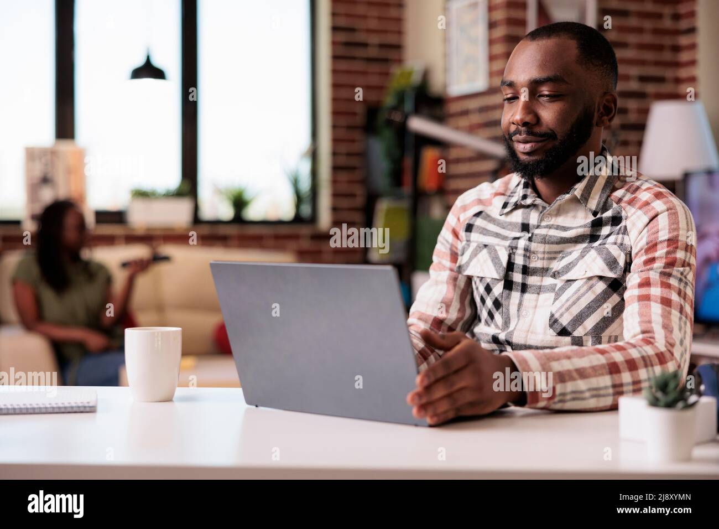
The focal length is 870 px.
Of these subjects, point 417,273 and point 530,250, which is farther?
point 417,273

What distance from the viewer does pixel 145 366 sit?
130 cm

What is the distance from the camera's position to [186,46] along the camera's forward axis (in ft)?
17.8

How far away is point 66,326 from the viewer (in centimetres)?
391

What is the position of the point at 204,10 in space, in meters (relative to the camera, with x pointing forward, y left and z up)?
(5.46, 0.97, 1.60)

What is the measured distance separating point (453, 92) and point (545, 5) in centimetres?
75

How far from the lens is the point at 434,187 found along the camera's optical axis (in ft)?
16.6

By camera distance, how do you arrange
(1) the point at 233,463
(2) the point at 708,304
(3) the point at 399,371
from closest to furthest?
(1) the point at 233,463
(3) the point at 399,371
(2) the point at 708,304

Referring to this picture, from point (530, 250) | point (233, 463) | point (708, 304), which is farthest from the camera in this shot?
point (708, 304)

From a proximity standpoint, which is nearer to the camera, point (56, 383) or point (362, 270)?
point (362, 270)

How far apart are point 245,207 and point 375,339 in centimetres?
450

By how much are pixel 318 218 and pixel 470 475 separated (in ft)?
16.0

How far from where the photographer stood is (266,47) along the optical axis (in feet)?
18.4

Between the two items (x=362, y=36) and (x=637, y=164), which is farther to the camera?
(x=362, y=36)

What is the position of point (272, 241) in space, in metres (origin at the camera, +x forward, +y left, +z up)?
(5.48, 0.55, 0.14)

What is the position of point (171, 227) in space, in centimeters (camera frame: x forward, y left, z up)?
(517, 112, 22)

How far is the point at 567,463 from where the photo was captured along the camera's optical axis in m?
0.90

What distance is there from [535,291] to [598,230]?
0.15m

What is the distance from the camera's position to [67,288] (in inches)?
156

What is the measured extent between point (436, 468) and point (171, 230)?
448cm

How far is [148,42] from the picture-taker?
5320 mm

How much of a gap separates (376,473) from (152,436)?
0.31 metres

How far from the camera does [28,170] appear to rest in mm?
4961
